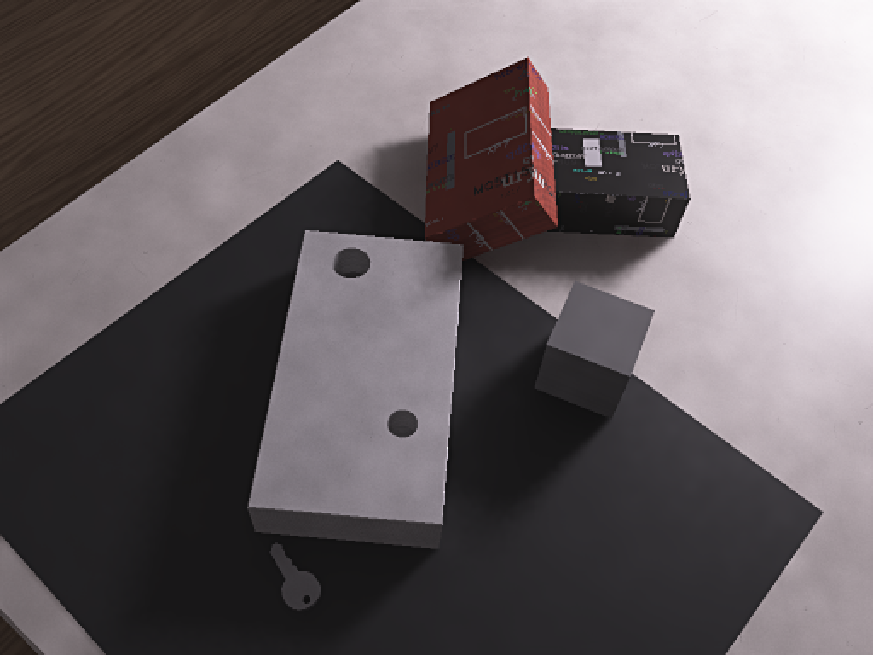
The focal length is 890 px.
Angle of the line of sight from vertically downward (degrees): 34°
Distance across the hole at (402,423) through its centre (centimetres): 1.6 centimeters
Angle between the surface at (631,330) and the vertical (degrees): 90°
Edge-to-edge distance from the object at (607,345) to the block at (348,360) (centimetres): 4.8 centimeters
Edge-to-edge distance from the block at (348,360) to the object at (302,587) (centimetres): 0.6 centimeters
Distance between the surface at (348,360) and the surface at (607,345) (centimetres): 13.8 centimeters
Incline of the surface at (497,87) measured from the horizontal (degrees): 34°
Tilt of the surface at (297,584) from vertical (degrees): 89°
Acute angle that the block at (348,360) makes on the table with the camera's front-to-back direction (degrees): 0°
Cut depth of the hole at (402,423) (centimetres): 1.8 centimeters
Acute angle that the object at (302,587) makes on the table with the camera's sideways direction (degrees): 65°
